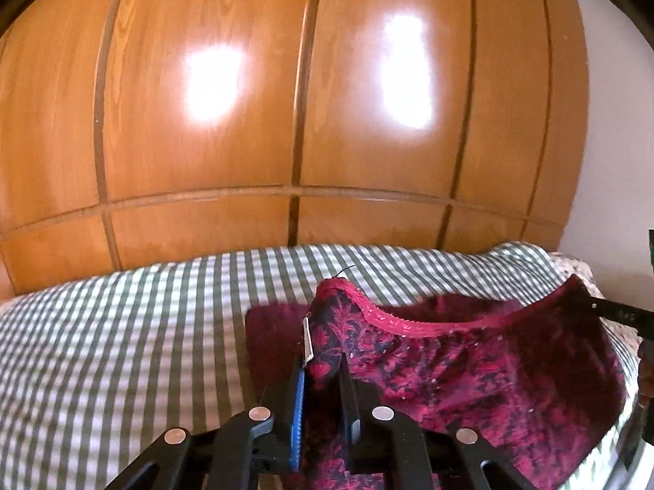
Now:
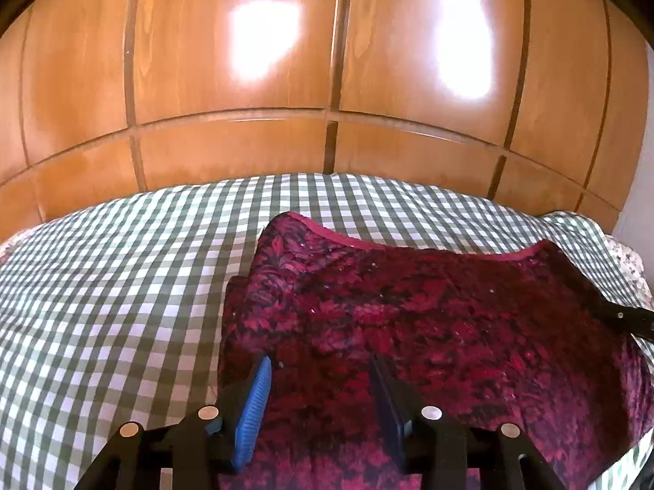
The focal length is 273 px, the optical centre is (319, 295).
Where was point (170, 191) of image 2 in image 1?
[148, 272]
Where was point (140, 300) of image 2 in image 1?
[152, 392]
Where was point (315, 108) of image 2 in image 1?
[277, 184]
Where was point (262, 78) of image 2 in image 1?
[226, 157]
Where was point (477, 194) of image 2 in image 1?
[427, 246]
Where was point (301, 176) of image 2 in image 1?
[269, 253]
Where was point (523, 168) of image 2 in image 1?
[467, 212]
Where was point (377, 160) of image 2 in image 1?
[335, 228]
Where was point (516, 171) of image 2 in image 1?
[461, 216]
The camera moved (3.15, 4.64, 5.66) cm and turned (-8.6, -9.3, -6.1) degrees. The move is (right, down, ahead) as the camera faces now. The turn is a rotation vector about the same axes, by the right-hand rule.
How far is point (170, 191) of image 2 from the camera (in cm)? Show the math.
Match in image 1: (148, 272)
Lens distortion: too large to triangulate
Depth ~ 42.2 cm
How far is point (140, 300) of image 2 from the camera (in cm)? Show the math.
Match in image 1: (152, 392)
Lens distortion: too large to triangulate
Depth ~ 24.4 cm
